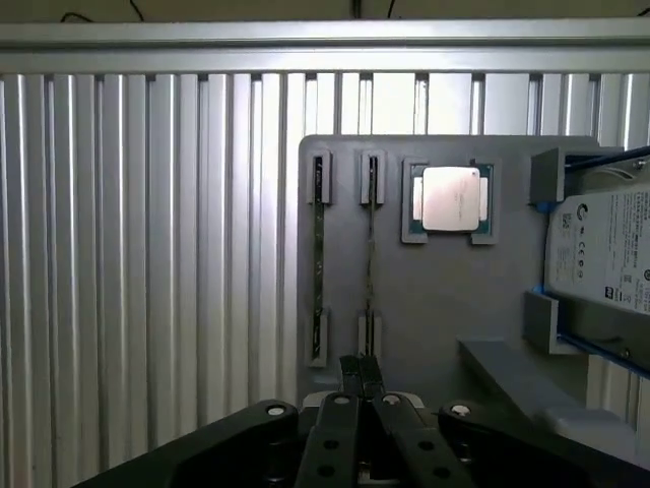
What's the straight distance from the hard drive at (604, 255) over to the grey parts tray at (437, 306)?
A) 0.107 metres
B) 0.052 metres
A)
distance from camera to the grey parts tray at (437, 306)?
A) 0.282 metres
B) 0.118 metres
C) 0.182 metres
A)
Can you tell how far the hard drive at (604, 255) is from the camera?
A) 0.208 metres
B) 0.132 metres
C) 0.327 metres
A)
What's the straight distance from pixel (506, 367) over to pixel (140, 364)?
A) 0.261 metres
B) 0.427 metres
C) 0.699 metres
A)
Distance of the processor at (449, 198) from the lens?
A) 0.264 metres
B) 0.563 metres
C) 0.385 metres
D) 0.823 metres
A)
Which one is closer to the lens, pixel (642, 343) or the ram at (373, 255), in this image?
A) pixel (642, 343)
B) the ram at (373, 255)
A)
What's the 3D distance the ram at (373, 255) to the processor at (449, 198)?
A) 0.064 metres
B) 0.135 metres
A)
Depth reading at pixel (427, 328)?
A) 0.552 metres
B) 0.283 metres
B)
